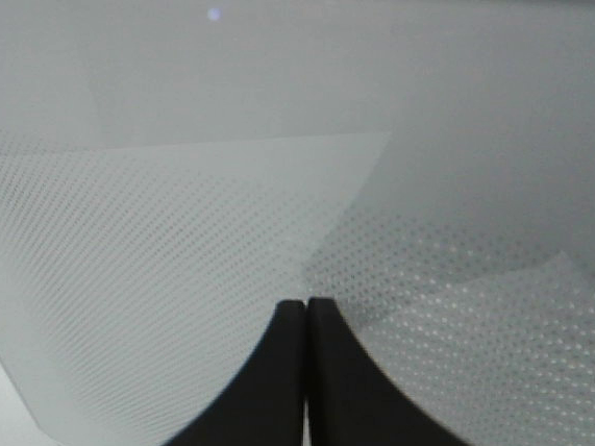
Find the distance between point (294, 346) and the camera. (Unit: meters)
Roughly 0.095 meters.

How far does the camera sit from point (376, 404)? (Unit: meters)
Roughly 0.076 meters.

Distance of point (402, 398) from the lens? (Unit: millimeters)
Roughly 79 millimeters.

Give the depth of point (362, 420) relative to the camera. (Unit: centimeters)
Roughly 7.2 centimeters.

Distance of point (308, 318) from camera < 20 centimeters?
Yes.

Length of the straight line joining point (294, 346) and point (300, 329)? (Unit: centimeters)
Roughly 0.7 centimeters.

